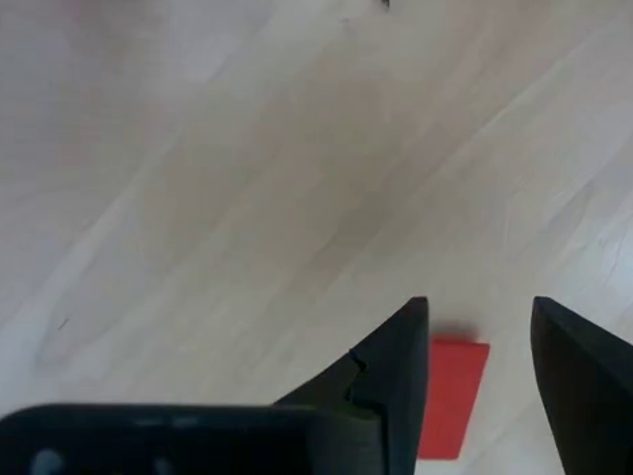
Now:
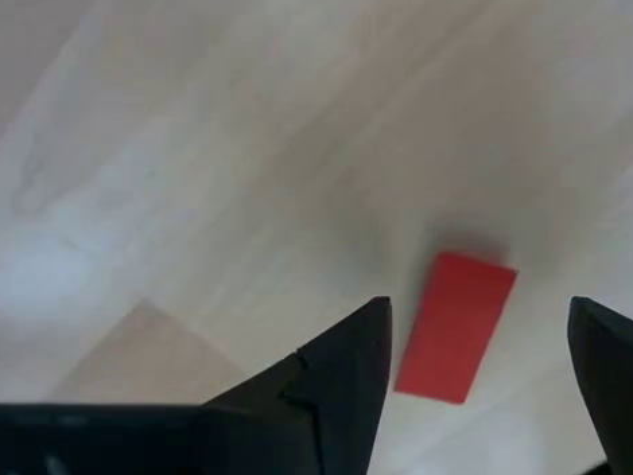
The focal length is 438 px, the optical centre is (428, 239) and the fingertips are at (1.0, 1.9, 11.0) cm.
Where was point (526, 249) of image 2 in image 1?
[492, 325]
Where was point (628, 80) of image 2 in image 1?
[550, 195]
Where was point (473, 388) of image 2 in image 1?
[464, 444]
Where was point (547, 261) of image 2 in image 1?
[508, 331]
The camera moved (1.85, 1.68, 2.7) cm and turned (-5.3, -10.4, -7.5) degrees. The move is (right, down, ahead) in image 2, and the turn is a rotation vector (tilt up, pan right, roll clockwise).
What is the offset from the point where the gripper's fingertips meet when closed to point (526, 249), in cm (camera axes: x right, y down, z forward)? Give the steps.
In image 1: (492, 325)
Lens distortion: small
With the camera's turn undone = (492, 325) rotated by (5.3, 10.4, 7.5) degrees = (565, 299)
Disparity in y = 299 − 249 = 50 px
Pixels from centre = 299 − 239 = 60 px
Depth = (focal length × move down − pixels from centre × move ahead) / disparity = (438 × 1.68 − 60 × 2.7) / 50 = (735.84 − 162) / 50 = 573.84 / 50 = 11.5 cm
Right of the camera = (x − centre x) × depth / focal length = (526 − 428) × 11.5 / 438 = 2.6 cm
Down from the camera = (y − centre y) × depth / focal length = (249 − 239) × 11.5 / 438 = 0.3 cm
From the fingertips = (right, down, depth) − fingertips = (2.6, 0.3, 11.5) − (1.0, 1.9, 11.0) = (1.6, -1.6, 0.5) cm
Between the fingers? maybe
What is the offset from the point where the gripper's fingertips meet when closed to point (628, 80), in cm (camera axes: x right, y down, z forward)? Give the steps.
In image 1: (550, 195)
Lens distortion: small
With the camera's turn undone = (550, 195) rotated by (5.3, 10.4, 7.5) degrees = (651, 172)
Disparity in y = 172 − 80 = 92 px
Pixels from centre = 172 − 239 = -67 px
Depth = (focal length × move down − pixels from centre × move ahead) / disparity = (438 × 1.68 − (-67) × 2.7) / 92 = (735.84 − (-180.9)) / 92 = 916.74 / 92 = 10.0 cm
Right of the camera = (x − centre x) × depth / focal length = (628 − 428) × 10.0 / 438 = 4.6 cm
Down from the camera = (y − centre y) × depth / focal length = (80 − 239) × 10.0 / 438 = -3.6 cm
From the fingertips = (right, down, depth) − fingertips = (4.6, -3.6, 10.0) − (1.0, 1.9, 11.0) = (3.6, -5.5, -1.0) cm
Between the fingers? no
